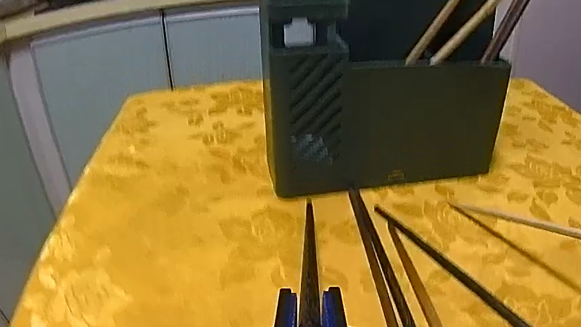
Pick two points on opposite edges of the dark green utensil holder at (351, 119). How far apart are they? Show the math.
Real size ≈ 14.3 cm
Edge pixels: (384, 17), (392, 184)
Size in the image = √((392 - 384)² + (184 - 17)²) = 167 px
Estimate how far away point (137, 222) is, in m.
0.327
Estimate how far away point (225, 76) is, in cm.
100.2
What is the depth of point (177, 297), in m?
0.262
